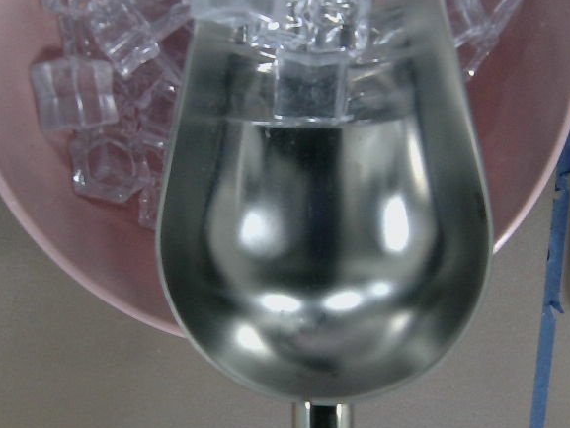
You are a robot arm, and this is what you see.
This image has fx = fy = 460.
Kindly provide the distance between the spot at pixel (27,47) and the spot at pixel (407,243). Use millimetres.

151 millimeters

Kindly provide the distance between the spot at pixel (469,304) and the spot at pixel (505,207). Use millimetres.

52 millimeters

Kindly provide the distance between the spot at pixel (450,349) and the spot at pixel (9,135). Use millimetres.

157 millimeters

How far off is the spot at pixel (27,47) from whoever took this picture? Use millimetres.

165 millimeters

Between the spot at pixel (505,207) and the spot at pixel (450,349), which is nearer the lens?

the spot at pixel (450,349)

I want to know how far the spot at pixel (469,304) is from the camera. Use millimetres.

135 millimeters

If I'm looking through this camera, how far away is the spot at pixel (407,243)? Use millimetres.

144 millimeters

depth from camera for the spot at pixel (395,179)
Use millimetres.

149 millimeters

